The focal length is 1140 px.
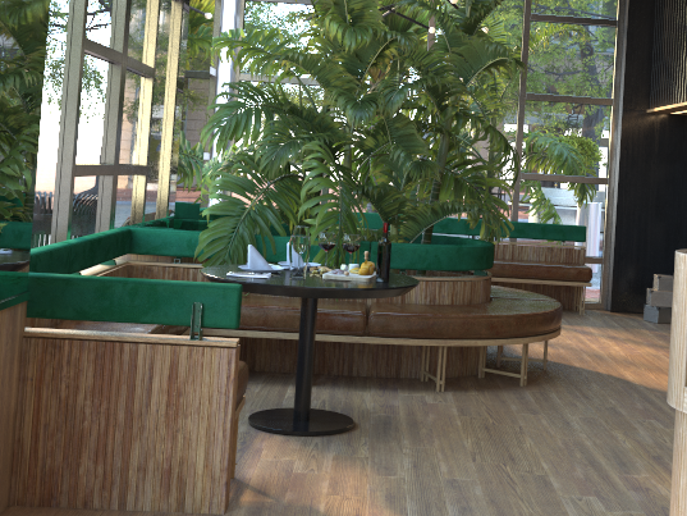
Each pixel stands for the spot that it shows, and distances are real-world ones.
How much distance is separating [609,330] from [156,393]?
6.33 meters

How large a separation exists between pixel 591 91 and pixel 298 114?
4.57m

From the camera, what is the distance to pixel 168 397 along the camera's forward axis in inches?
173

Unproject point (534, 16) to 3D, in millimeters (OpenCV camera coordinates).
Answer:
(1931, -2454, 11279)

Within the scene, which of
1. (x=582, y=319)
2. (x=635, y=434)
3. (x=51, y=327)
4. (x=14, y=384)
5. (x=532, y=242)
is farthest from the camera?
(x=532, y=242)

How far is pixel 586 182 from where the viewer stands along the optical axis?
1141cm

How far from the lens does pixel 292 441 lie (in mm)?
5567

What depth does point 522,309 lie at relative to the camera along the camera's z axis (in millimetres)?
7239

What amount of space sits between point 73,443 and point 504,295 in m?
4.18

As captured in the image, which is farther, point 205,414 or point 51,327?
point 51,327

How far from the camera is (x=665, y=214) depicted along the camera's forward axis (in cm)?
1124

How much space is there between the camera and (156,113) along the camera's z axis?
729cm

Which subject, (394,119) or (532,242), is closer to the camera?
(394,119)

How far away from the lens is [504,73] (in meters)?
11.4

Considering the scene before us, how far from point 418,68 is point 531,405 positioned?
2.64 m

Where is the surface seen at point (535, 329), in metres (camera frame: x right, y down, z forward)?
(1.20, 0.45, 7.11)

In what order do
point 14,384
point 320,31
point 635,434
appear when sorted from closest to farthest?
point 14,384, point 635,434, point 320,31

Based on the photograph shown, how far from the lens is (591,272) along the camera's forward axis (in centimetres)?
1087

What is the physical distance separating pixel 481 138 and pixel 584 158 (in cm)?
356

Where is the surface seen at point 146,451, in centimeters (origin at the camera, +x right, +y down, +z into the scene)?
(-72, 70, 441)

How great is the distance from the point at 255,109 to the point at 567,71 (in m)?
4.96

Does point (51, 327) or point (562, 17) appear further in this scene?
point (562, 17)

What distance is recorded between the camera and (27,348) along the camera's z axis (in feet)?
14.4
